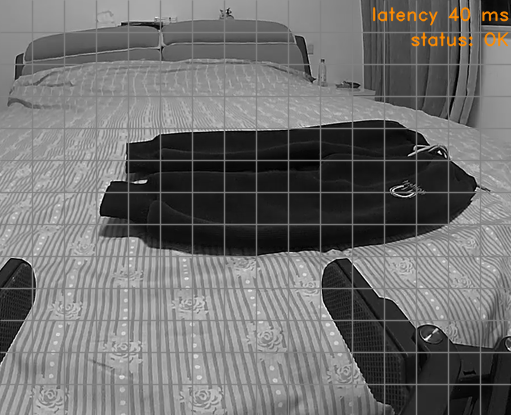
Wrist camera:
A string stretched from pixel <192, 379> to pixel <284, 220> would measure 21 centimeters.
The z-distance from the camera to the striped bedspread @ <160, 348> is 24 centimeters.
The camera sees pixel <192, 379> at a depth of 22 centimeters.
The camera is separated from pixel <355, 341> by 10 centimeters.
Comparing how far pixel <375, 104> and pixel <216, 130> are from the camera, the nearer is pixel <216, 130>.
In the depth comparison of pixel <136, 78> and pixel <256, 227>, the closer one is pixel <256, 227>.
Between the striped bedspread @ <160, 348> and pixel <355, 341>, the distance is 18 centimeters.
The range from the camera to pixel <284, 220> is 38 centimeters.
